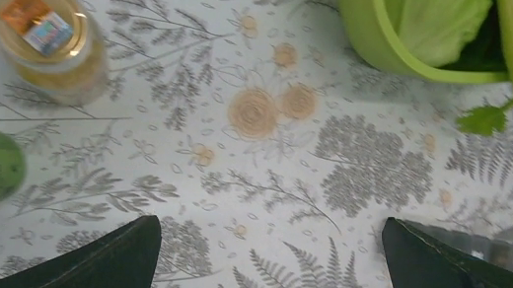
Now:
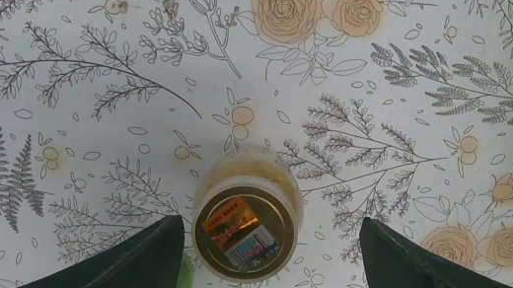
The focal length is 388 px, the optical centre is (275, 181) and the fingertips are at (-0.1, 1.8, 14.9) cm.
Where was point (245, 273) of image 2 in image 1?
[48, 60]
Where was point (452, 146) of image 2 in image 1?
[235, 24]
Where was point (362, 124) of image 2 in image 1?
[159, 10]
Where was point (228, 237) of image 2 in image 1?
[25, 24]
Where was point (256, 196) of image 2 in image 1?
out of view
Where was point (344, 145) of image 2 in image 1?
[147, 27]
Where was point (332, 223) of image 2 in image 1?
[151, 96]
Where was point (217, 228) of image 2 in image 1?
[13, 15]
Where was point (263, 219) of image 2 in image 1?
[54, 8]
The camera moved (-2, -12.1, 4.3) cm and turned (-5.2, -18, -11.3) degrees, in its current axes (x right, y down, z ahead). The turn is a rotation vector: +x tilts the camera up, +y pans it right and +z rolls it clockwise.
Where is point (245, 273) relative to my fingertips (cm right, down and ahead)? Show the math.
Same point in image 1: (48, 60)
Lens distortion: small
With the camera's turn undone = (48, 60) rotated by (5.2, 18, 11.3) degrees = (213, 8)
Parallax in y = 8 - 273 = -265 px
Pixels from centre = 8 - 181 = -173 px
Depth = (focal length × move down - pixels from centre × move ahead) / parallax = (388 × (-12.1) - (-173) × 4.3) / (-265) = (-4694.8 - (-743.9)) / (-265) = -3950.9 / (-265) = 14.9 cm
Right of the camera = (x - centre x) × depth / focal length = (245 - 275) × 14.9 / 388 = -1.2 cm
Down from the camera = (y - centre y) × depth / focal length = (273 - 181) × 14.9 / 388 = 3.5 cm
From the fingertips = (right, down, depth) - fingertips = (-1.2, 3.5, 14.9) - (-0.1, 1.8, 14.9) = (-1.1, 1.7, 0.0) cm
Would closing now pinch that exact spot? maybe
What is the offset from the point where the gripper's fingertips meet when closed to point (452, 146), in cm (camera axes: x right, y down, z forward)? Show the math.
Same point in image 1: (235, 24)
Lens distortion: small
With the camera's turn undone = (235, 24) rotated by (5.2, 18, 11.3) degrees = (397, -17)
Parallax in y = -17 - 146 = -163 px
Pixels from centre = -17 - 181 = -198 px
Depth = (focal length × move down - pixels from centre × move ahead) / parallax = (388 × (-12.1) - (-198) × 4.3) / (-163) = (-4694.8 - (-851.4)) / (-163) = -3843.4 / (-163) = 23.6 cm
Right of the camera = (x - centre x) × depth / focal length = (452 - 275) × 23.6 / 388 = 10.8 cm
Down from the camera = (y - centre y) × depth / focal length = (146 - 181) × 23.6 / 388 = -2.1 cm
From the fingertips = (right, down, depth) - fingertips = (10.8, -2.1, 23.6) - (-0.1, 1.8, 14.9) = (10.9, -3.9, 8.7) cm
Would closing now pinch that exact spot? no
